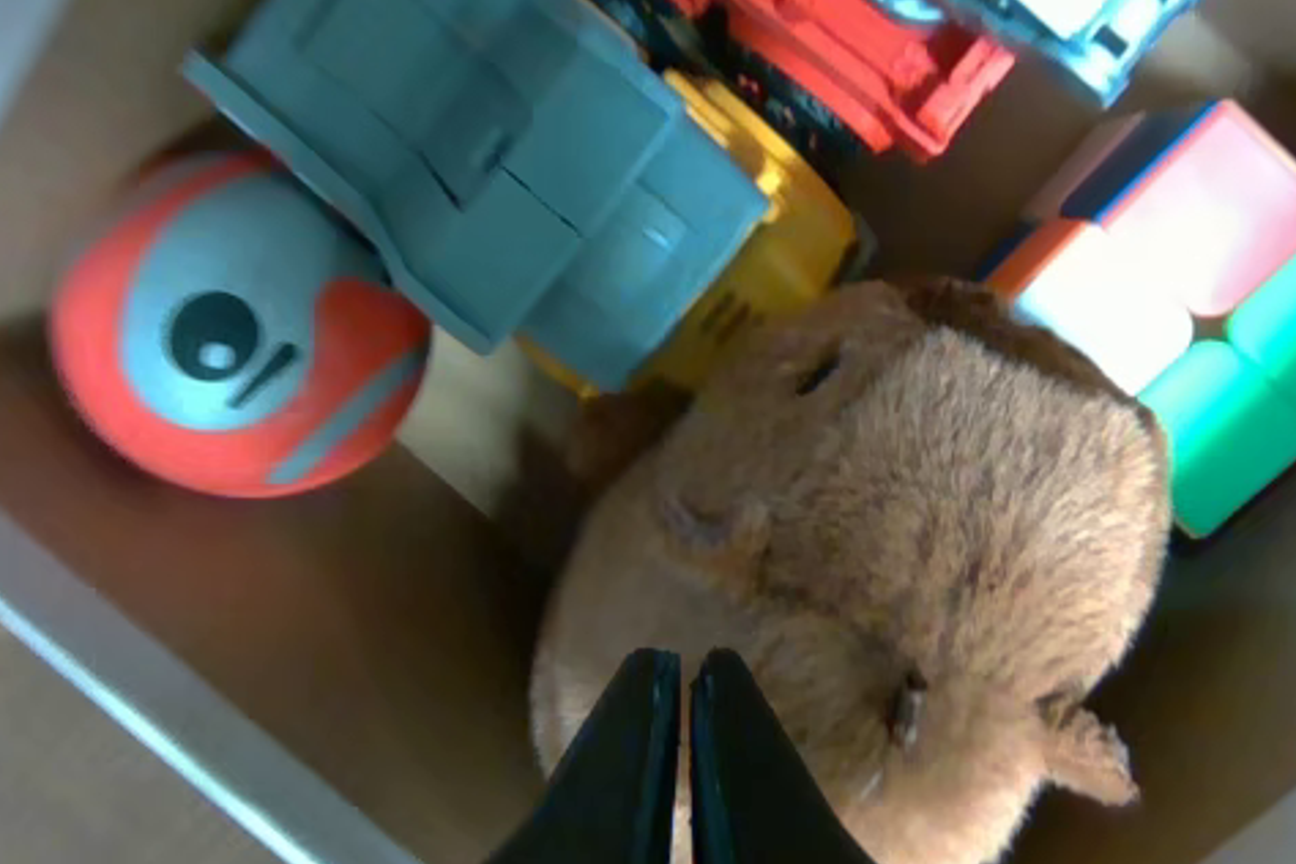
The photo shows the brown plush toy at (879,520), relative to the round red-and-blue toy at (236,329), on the right.
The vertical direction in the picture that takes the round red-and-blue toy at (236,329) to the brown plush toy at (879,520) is down.
